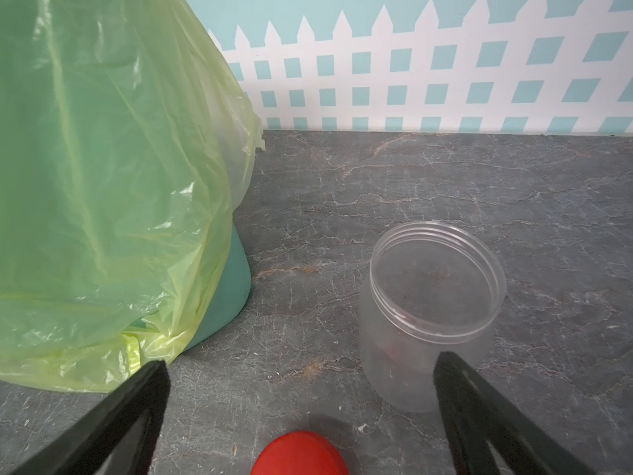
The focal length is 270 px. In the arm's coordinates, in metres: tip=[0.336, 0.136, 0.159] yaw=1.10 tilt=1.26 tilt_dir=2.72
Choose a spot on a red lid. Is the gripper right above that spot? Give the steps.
Red lid: pixel (300, 454)
Going straight down, the gripper lands at: (326, 446)
Error right in the image ~ -0.018 m
Error up in the image ~ -0.004 m
Image right, in the arm's axes = (cos(yaw), sin(yaw)) = (cos(1.10), sin(1.10)) = (0.454, 0.891)
Image up, in the arm's axes = (-sin(yaw), cos(yaw)) = (-0.891, 0.454)
Move = error right * image right + error up * image up = -0.018 * (0.454, 0.891) + (-0.004) * (-0.891, 0.454) = (-0.005, -0.018) m
Goal = tip + move = (0.336, 0.136) + (-0.005, -0.018) = (0.331, 0.118) m
Length of the move = sqrt((-0.005)**2 + (-0.018)**2) = 0.019 m
Lined up (within 0.02 m)? 0.019 < 0.02, so yes
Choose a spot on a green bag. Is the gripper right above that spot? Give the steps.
Green bag: pixel (91, 129)
Going straight down, the gripper lands at: (326, 446)
Error right in the image ~ -0.068 m
Error up in the image ~ 0.064 m
Image right, in the arm's axes = (cos(yaw), sin(yaw)) = (cos(1.10), sin(1.10)) = (0.454, 0.891)
Image up, in the arm's axes = (-sin(yaw), cos(yaw)) = (-0.891, 0.454)
Move = error right * image right + error up * image up = -0.068 * (0.454, 0.891) + 0.064 * (-0.891, 0.454) = (-0.088, -0.032) m
Goal = tip + move = (0.336, 0.136) + (-0.088, -0.032) = (0.248, 0.104) m
Length of the move = sqrt((-0.088)**2 + (-0.032)**2) = 0.094 m
Lined up (within 0.02 m)? 0.094 >= 0.02, so no
